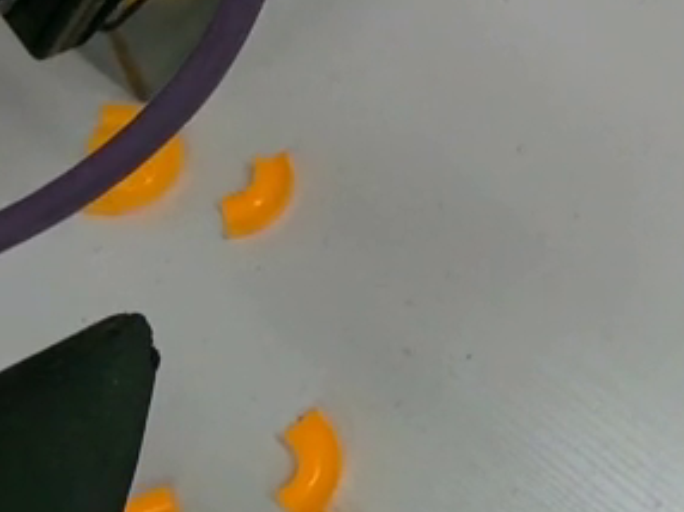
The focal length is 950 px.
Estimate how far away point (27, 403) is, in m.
0.11
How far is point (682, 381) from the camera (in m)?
0.38
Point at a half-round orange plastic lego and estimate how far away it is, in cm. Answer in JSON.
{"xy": [312, 439], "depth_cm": 35.8}
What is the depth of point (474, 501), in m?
0.36
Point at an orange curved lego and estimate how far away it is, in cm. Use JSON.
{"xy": [252, 211], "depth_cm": 39.1}
